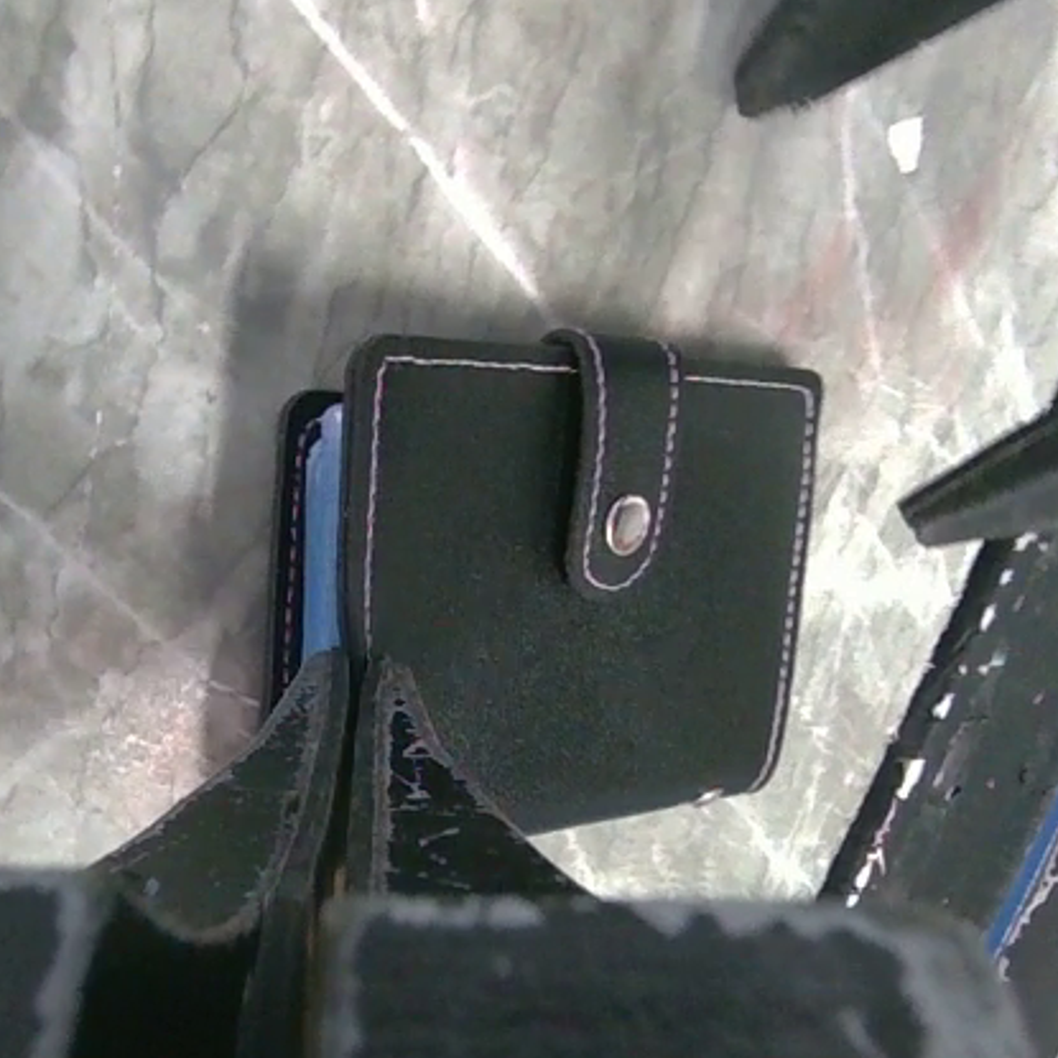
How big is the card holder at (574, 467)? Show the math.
Actual span ≈ 7.9 cm
Edge pixels: (575, 825), (583, 333)
Apparent span = √((583 − 575)² + (825 − 333)²) = 492 px
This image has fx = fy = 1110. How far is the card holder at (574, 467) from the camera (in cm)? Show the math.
Depth = focal length × actual span / apparent span = 1110 × 7.9 / 492 = 17.8 cm
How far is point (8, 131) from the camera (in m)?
0.137
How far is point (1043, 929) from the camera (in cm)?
29.1
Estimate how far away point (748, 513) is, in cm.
18.8
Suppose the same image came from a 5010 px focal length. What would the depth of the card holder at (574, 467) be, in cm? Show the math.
Depth = focal length × actual span / apparent span = 5010 × 7.9 / 492 = 80.4 cm
